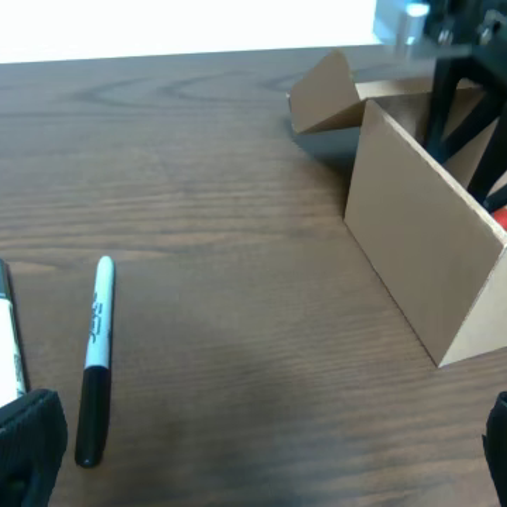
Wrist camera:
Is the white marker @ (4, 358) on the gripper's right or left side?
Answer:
left
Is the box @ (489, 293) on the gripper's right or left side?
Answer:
right
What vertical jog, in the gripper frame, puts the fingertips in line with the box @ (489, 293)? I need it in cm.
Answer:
4.1 down
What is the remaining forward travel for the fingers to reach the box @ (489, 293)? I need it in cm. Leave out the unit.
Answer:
11.8
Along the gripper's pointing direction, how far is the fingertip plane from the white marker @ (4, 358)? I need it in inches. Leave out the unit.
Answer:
4.7
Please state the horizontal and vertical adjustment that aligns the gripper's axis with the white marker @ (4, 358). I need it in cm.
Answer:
14.0 left and 8.2 down
